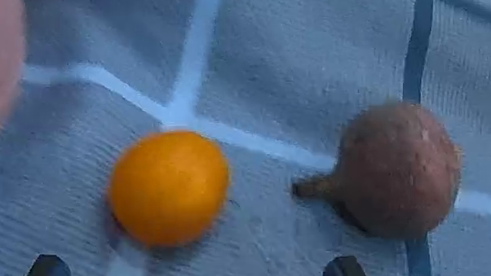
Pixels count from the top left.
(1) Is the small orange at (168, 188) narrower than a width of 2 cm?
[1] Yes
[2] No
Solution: 2
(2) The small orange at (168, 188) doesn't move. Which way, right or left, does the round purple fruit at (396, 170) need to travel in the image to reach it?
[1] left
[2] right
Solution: 1
